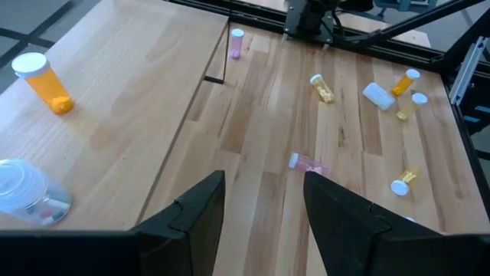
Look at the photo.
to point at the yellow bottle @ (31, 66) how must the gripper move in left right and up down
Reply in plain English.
0.201 metres to the left and 0.043 metres up.
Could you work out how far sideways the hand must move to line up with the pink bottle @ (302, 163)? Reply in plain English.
For the pink bottle @ (302, 163): 0.085 metres to the right.
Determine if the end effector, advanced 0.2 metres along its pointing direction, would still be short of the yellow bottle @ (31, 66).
nope
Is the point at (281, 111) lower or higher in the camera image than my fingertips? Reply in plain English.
The point at (281, 111) is higher in the camera image.
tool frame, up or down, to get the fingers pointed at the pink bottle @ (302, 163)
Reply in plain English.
To aim directly at the pink bottle @ (302, 163), the end effector must shift, in its own frame, down.
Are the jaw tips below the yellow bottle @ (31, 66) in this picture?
Yep.
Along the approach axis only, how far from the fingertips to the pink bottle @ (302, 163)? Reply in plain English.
0.296 metres forward.
